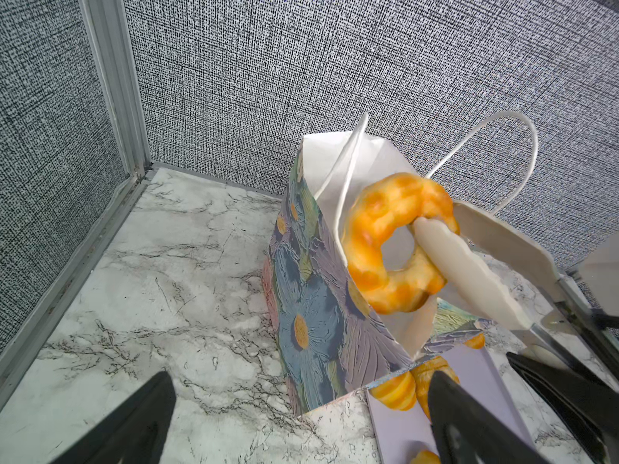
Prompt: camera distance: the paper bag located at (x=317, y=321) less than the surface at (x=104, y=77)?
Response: yes

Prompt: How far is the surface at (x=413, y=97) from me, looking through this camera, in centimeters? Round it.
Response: around 48 cm

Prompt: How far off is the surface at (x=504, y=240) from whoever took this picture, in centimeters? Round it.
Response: around 21 cm

